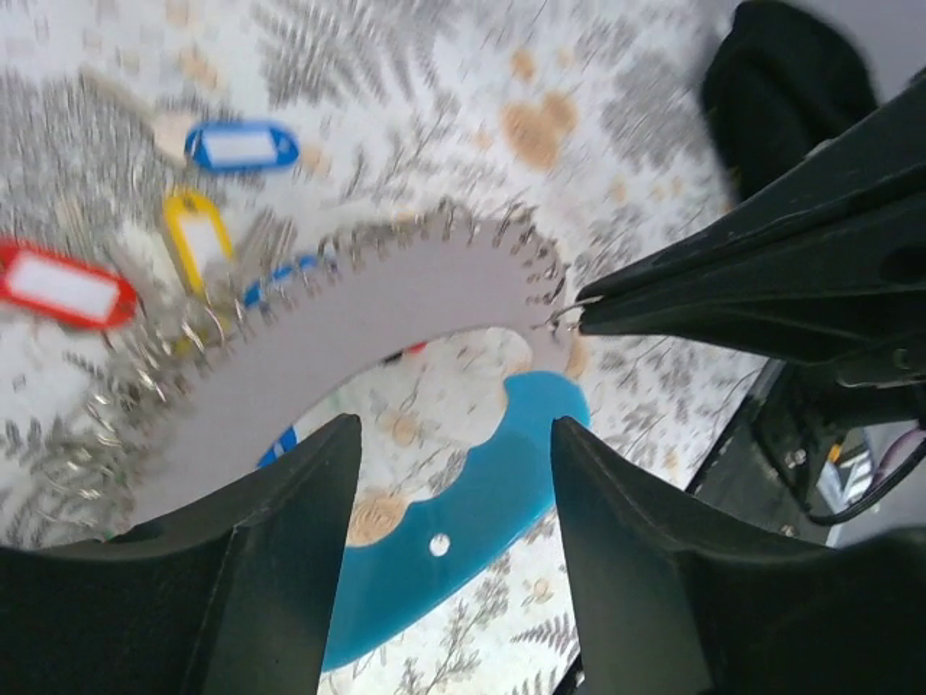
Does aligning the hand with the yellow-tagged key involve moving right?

No

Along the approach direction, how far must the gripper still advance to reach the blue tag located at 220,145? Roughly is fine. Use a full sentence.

Along where the gripper points, the separation between its tips and the blue tag located at 220,145 is 5 inches.

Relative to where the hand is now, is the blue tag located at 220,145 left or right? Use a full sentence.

Relative to my fingers, the blue tag located at 220,145 is on my left.

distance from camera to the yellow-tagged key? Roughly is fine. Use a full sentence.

Along the camera's viewing axis, the yellow-tagged key is 9 inches out.

